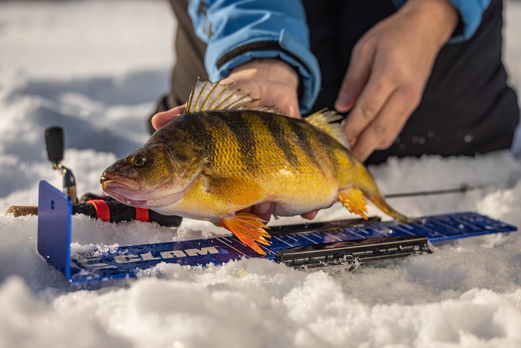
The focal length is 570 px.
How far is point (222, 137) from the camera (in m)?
0.477
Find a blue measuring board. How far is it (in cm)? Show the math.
Location: (231, 244)
Endpoints: (38, 247), (515, 229)
Size in pixels = √((515 - 38)² + (247 - 229)²) = 477 px
Real size ≈ 39.7 cm
Distance = focal length × real size / size in pixels = 570 × 39.7 / 477 = 47.4 cm
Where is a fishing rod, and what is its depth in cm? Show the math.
Location: (438, 192)
Endpoints: (385, 196), (488, 184)
Size in pixels = √((488 - 385)² + (196 - 184)²) = 104 px
Real size ≈ 13.0 cm
Distance = focal length × real size / size in pixels = 570 × 13.0 / 104 = 71.2 cm
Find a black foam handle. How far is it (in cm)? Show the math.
Location: (125, 213)
Endpoints: (72, 206), (179, 220)
Size in pixels = √((179 - 72)² + (220 - 206)²) = 108 px
Real size ≈ 9.5 cm
Distance = focal length × real size / size in pixels = 570 × 9.5 / 108 = 50.1 cm
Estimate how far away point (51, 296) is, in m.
0.398
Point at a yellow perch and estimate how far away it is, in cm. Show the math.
Location: (243, 165)
Endpoints: (108, 167), (416, 222)
Size in pixels = √((416 - 108)² + (222 - 167)²) = 313 px
Real size ≈ 26.5 cm
Distance = focal length × real size / size in pixels = 570 × 26.5 / 313 = 48.3 cm
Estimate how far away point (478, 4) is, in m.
0.699
